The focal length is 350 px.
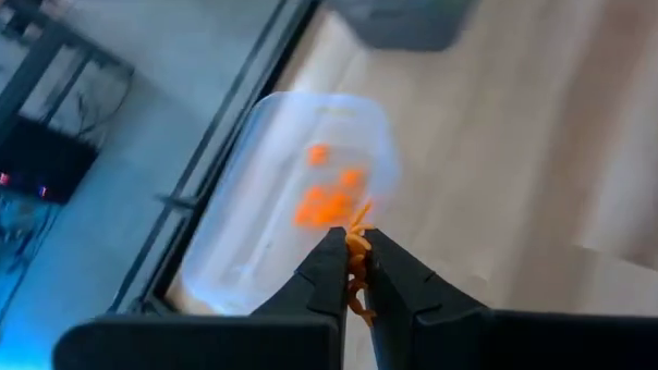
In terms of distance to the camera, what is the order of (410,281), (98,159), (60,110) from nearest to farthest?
(410,281)
(98,159)
(60,110)

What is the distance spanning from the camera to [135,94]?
8.582ft

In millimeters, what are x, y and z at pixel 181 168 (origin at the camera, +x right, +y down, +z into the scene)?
(-840, -96, 1990)

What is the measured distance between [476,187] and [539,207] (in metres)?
0.05

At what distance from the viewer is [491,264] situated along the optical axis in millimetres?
272

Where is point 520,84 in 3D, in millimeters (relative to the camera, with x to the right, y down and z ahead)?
(169, -89, 314)

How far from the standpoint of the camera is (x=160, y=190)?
79.07 inches

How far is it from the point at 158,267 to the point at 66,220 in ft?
8.40

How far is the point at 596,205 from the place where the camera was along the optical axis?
0.25 meters

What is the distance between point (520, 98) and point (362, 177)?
6.19 inches

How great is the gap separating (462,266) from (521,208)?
0.06 meters

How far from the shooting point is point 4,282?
2497 mm

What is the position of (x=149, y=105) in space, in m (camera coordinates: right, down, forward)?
(-1.262, -0.563, 2.453)

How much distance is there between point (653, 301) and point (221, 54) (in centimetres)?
238.3

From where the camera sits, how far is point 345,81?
41.4cm

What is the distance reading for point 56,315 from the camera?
205.3 centimetres

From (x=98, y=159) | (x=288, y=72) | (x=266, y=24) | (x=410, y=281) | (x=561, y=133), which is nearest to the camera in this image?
(x=410, y=281)

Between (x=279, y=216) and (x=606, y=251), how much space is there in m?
0.28

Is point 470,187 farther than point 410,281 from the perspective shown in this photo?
Yes

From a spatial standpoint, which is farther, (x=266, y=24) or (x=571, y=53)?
(x=266, y=24)

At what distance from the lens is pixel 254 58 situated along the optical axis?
205.2 centimetres

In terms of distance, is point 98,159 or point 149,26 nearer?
point 98,159

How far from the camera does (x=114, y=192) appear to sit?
224.9cm
